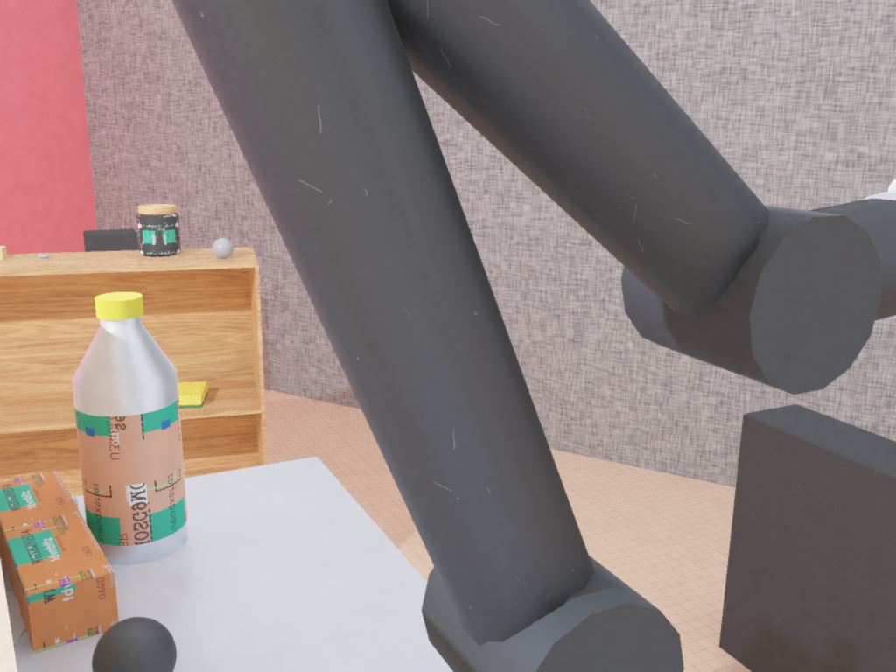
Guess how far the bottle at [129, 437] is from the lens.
Roughly 0.573 m.
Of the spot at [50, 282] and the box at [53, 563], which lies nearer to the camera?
The box at [53, 563].
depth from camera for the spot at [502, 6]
Roughly 0.220 m.
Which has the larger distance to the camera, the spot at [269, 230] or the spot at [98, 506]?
The spot at [269, 230].
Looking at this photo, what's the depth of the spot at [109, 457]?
Roughly 0.575 m.
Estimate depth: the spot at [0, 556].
Roughly 0.605 m.
